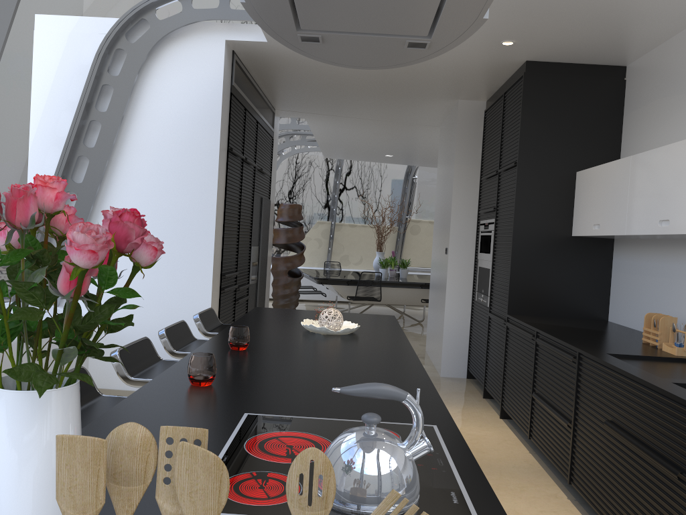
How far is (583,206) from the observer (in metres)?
4.59

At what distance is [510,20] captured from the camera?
395cm

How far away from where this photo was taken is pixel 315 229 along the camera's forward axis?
12863 millimetres

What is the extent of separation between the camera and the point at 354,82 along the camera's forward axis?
5756 mm

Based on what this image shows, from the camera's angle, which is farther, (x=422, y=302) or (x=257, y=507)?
(x=422, y=302)

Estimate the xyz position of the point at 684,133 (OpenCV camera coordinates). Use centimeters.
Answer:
(221, -80, 385)

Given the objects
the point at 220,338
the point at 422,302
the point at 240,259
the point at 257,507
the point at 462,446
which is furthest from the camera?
the point at 422,302

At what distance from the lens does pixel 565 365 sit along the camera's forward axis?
3.51 m

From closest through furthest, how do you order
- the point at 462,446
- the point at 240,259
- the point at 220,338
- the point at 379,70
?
1. the point at 462,446
2. the point at 220,338
3. the point at 379,70
4. the point at 240,259

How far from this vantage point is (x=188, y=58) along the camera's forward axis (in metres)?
4.72

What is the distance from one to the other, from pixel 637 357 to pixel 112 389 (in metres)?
3.85

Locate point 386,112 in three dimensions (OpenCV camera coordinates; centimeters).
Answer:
(51, -171, 698)

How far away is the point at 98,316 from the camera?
2.77 feet

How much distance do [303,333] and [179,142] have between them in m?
2.28

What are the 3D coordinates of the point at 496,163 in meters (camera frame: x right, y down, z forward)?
(1.43, -0.88, 5.54)

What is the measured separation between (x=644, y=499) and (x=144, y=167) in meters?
4.03

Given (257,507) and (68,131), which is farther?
(68,131)

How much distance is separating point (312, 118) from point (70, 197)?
694 cm

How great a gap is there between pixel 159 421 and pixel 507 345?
3655mm

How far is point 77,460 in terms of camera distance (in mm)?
653

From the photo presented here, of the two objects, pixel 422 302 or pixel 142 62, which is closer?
pixel 142 62

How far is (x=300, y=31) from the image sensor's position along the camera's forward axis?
1621 millimetres

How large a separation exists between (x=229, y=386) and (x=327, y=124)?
631cm
